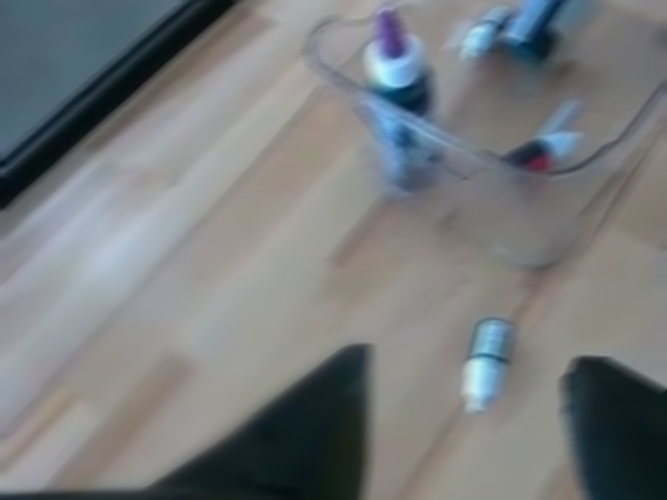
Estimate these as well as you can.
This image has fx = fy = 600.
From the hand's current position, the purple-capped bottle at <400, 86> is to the left.
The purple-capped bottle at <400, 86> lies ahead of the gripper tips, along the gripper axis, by 21 centimetres.
